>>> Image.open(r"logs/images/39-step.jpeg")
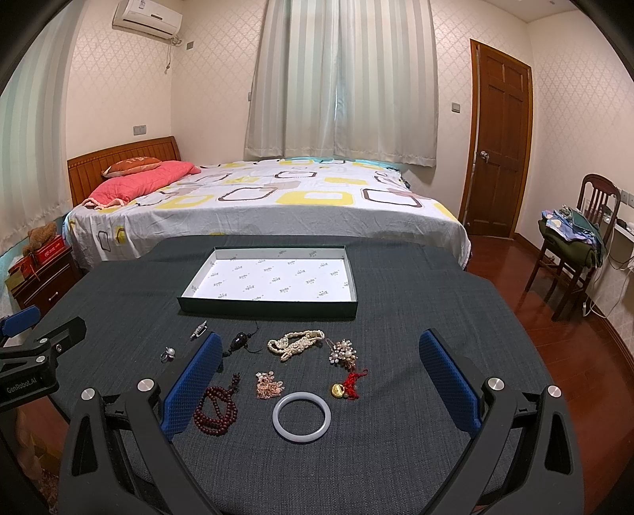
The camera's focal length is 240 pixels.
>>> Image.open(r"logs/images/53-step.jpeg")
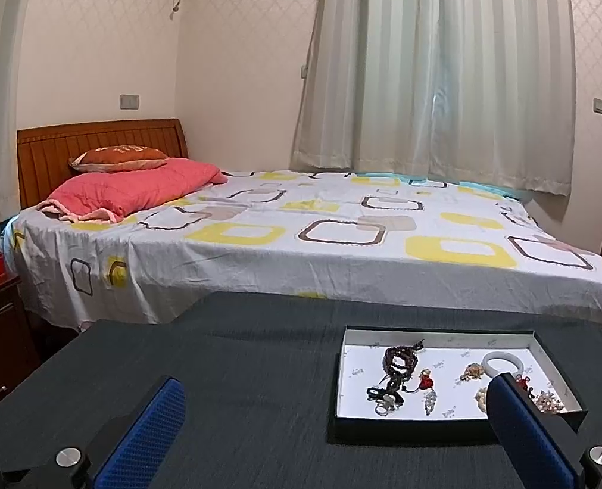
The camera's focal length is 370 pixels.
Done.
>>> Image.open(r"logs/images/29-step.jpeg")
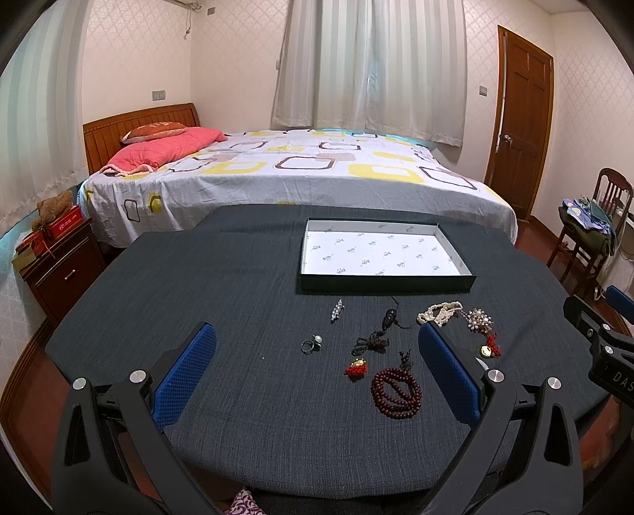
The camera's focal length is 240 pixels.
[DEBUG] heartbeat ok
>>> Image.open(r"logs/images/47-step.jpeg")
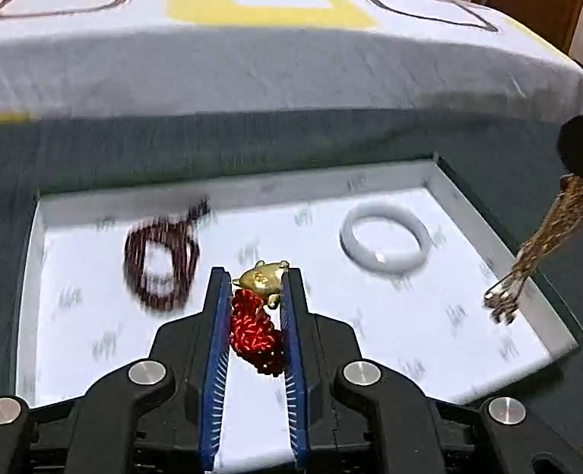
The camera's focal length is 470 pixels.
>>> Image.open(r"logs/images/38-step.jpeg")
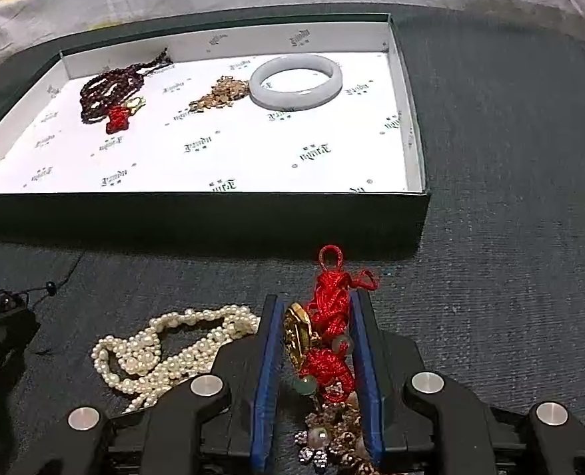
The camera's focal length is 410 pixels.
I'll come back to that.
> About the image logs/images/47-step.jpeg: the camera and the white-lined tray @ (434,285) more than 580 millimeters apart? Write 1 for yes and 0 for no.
0
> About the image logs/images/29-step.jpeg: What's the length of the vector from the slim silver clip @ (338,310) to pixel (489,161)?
Approximately 2392 millimeters.
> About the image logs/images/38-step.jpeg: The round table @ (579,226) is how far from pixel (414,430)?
roughly 178 millimeters
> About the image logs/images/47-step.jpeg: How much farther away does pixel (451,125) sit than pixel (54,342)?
Looks like 281 millimeters.
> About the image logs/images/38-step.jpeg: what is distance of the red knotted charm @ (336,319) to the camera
I'd estimate 114 millimeters.
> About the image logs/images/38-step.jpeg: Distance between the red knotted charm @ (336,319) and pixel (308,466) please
About 63 millimeters.
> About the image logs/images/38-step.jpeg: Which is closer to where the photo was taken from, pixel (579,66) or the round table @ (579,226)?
I'd say the round table @ (579,226).
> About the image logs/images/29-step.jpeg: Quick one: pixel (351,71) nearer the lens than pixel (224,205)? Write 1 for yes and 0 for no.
0
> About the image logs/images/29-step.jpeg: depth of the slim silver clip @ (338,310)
I'd estimate 359 millimeters.
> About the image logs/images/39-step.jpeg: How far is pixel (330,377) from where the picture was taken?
304 millimeters from the camera.
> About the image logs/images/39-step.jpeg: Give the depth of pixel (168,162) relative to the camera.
Estimated at 1463 millimeters.
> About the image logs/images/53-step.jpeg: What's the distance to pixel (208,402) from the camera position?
Estimated at 434 millimeters.
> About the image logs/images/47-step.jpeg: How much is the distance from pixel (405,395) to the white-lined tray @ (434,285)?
Somewhere around 258 millimeters.
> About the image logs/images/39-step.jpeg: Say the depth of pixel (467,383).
Looks like 66 millimeters.
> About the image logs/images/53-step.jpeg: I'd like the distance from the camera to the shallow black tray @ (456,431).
346 millimeters from the camera.
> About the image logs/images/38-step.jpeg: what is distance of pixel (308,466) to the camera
Depth: 131 millimeters.
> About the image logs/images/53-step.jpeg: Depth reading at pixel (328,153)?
About 2094 millimeters.
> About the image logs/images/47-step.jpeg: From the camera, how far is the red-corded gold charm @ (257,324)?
I'd say 121 millimeters.
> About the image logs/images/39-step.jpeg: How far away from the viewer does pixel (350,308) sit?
About 397 millimeters.
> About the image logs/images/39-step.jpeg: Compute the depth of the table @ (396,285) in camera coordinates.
It's about 497 millimeters away.
